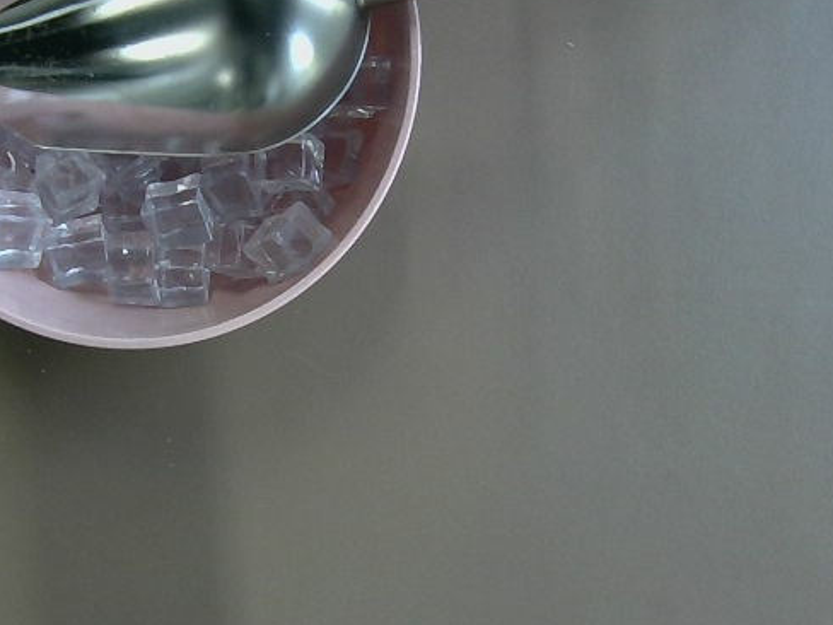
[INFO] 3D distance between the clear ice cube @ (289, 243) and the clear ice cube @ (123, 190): 3 inches
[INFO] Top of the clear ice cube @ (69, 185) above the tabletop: 2 inches
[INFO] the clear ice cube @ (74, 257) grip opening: 1 inch
